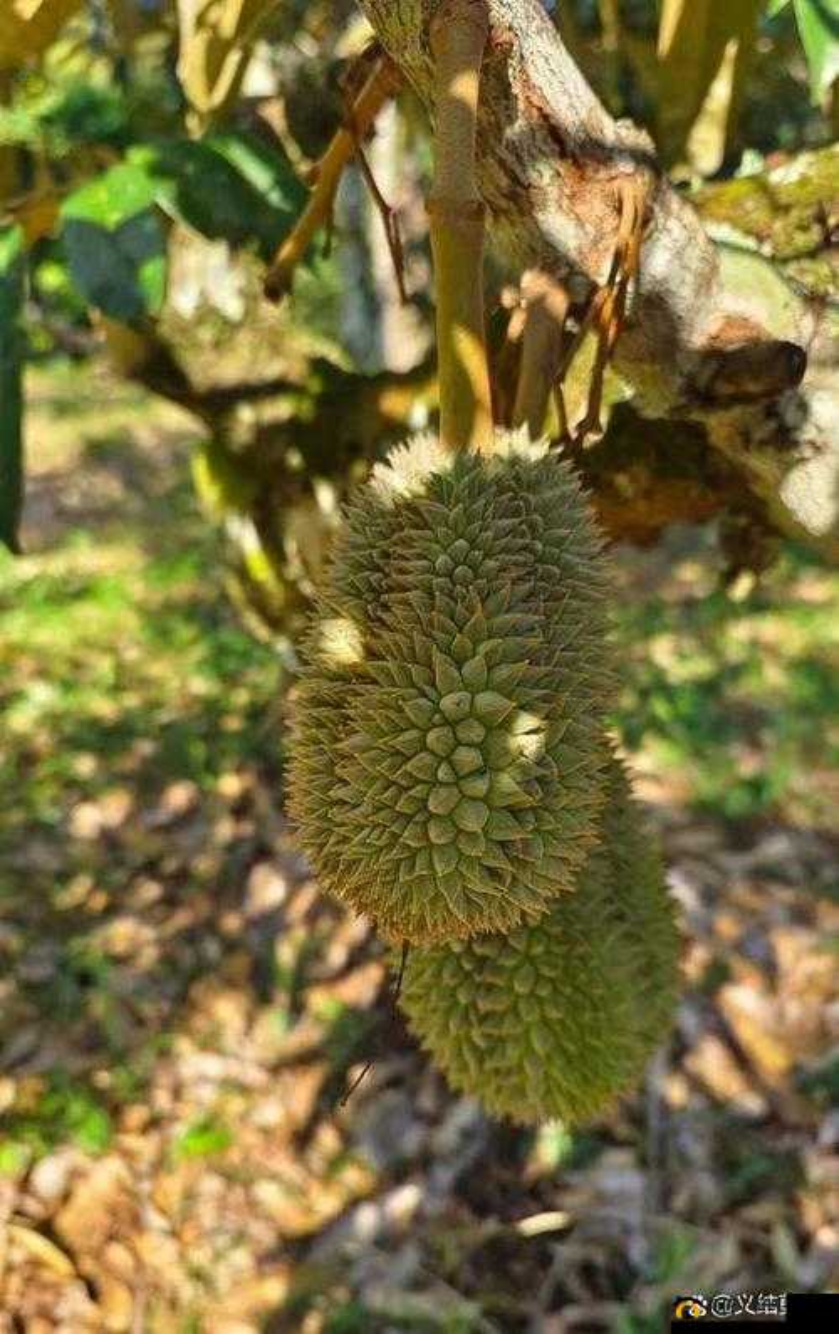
Tell which of the durian fruit near (455,695) and the twig near (331,175) is physically bigger. Answer in a sentence.
=> Of the twig near (331,175) and the durian fruit near (455,695), the one you would call bigger is the durian fruit.
Would a ruler show the twig near (331,175) as wider than 0.9in?
=> Nope.
Width across the small green fruit near (559,987), please. In inches, please. Tell me briefly.
=> The small green fruit near (559,987) is approximately 3.3in in width.
Could a parallel gripper set to 10in close around the durian fruit near (455,695)?
=> Yep.
